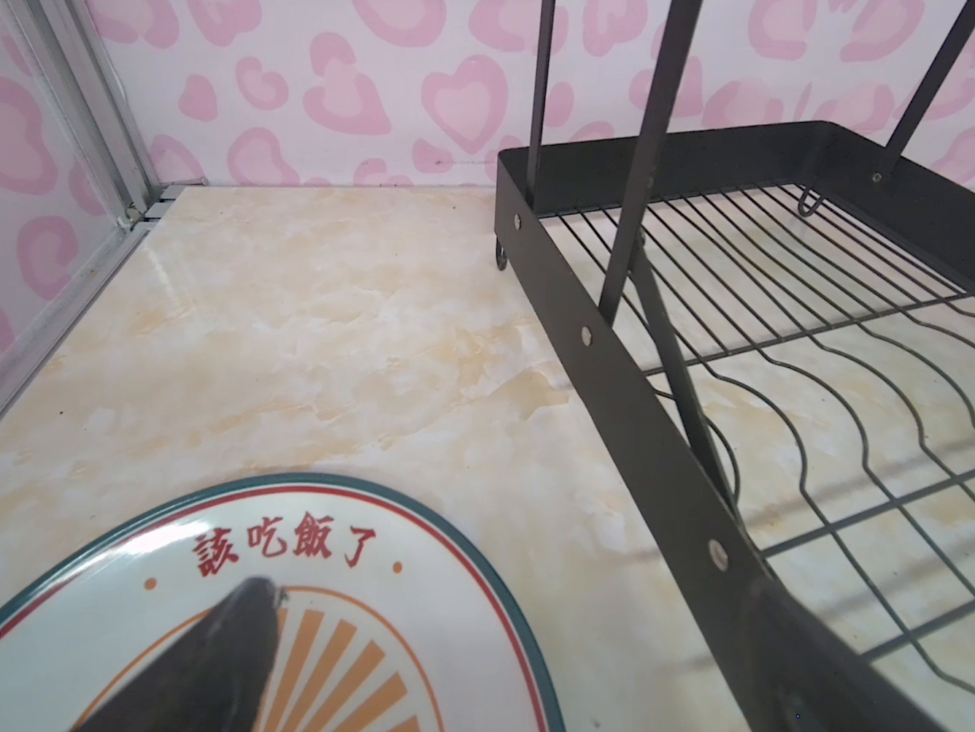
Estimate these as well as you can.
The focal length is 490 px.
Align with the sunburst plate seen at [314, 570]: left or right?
Left
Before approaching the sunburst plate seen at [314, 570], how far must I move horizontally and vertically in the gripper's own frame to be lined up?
75 mm left / 77 mm down
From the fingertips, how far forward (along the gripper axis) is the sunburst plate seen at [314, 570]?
67 mm
